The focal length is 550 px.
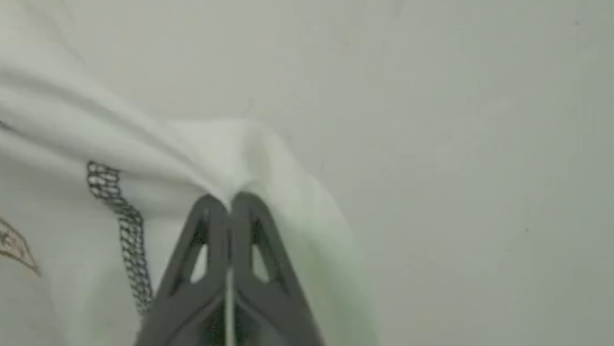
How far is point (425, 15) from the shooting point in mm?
291

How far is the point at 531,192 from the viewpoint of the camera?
304mm

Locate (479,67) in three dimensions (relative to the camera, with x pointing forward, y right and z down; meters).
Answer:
(0.295, 0.087, -0.054)

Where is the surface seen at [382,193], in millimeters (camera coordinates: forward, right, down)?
(314, 40, 11)

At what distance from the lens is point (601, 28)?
0.277 m

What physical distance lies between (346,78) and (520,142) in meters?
0.096

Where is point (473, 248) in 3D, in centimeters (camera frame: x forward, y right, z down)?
(30.0, 8.4, 3.9)

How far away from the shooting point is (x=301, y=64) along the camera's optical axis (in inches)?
12.42

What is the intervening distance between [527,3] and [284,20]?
122mm

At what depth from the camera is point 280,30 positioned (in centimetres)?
31.0

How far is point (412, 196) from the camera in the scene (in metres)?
0.310

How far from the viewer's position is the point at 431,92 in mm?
304

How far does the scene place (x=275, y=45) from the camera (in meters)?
0.315

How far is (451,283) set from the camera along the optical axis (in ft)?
0.919
